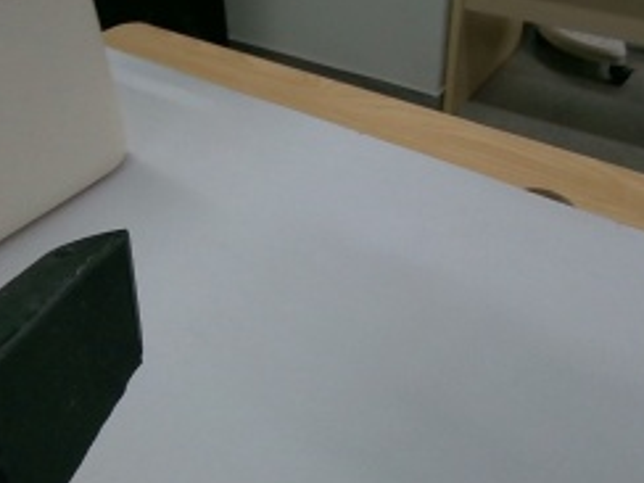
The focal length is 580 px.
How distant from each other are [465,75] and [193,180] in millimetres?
1331

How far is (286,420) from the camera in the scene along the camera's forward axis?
0.898 feet

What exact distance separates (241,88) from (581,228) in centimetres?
34.7

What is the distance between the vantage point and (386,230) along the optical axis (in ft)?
1.206

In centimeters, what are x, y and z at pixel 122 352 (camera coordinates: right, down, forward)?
(-3.0, 1.6, 8.7)

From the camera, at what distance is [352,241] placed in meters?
0.362

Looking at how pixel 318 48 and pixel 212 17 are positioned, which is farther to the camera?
pixel 318 48

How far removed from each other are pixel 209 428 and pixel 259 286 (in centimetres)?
9.0

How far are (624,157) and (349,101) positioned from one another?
1186 mm

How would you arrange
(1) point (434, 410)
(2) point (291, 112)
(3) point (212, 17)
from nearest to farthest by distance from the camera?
(1) point (434, 410), (2) point (291, 112), (3) point (212, 17)

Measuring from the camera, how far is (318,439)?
0.266 m

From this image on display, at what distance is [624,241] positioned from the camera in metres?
0.349

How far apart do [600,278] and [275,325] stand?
0.619ft

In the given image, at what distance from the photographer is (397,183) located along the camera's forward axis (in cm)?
40.4

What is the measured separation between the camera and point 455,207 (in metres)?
0.381

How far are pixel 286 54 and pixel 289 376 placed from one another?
1590mm

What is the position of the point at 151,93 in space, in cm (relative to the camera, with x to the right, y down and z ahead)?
(-15.3, -13.3, 51.7)

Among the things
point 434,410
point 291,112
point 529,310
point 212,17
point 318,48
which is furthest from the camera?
point 318,48

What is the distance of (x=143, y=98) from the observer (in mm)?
512

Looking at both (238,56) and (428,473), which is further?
(238,56)

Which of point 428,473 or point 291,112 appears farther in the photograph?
point 291,112

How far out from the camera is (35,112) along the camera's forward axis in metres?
0.350

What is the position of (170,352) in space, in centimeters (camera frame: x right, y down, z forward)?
(-7.9, 5.8, 30.7)
